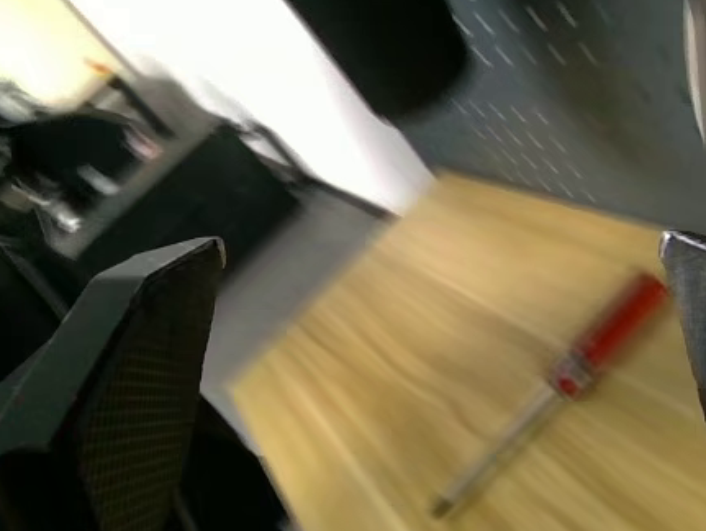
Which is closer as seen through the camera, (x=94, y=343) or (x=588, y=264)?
(x=94, y=343)

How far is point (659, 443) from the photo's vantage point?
0.960ft

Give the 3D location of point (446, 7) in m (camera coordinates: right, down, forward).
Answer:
(0.046, -0.128, 0.308)

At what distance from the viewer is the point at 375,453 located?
41.8 centimetres

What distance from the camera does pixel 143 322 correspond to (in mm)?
73

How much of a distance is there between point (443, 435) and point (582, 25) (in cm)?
24.2

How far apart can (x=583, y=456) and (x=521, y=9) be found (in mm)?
237

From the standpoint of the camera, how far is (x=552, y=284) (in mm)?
404

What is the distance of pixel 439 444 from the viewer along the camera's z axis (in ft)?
1.258

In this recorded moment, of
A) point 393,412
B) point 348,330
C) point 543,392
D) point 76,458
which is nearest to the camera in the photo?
point 76,458

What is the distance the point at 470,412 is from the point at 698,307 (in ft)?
0.996

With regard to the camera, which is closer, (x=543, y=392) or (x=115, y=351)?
(x=115, y=351)

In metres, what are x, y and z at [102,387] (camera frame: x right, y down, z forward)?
(-0.025, 0.012, 0.065)

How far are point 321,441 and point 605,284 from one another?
0.223 metres

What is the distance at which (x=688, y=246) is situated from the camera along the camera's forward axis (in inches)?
3.64

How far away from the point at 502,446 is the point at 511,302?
10.5 centimetres

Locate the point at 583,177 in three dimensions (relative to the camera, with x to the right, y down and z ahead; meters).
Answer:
(0.163, -0.062, 0.444)

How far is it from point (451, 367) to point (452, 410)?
0.114ft

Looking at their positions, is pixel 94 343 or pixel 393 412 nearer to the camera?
pixel 94 343

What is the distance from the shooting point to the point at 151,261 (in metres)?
0.088

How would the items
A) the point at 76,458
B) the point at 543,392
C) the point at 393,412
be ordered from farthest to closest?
the point at 393,412 > the point at 543,392 > the point at 76,458

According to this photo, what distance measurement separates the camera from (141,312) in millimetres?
74

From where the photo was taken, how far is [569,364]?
1.131 feet
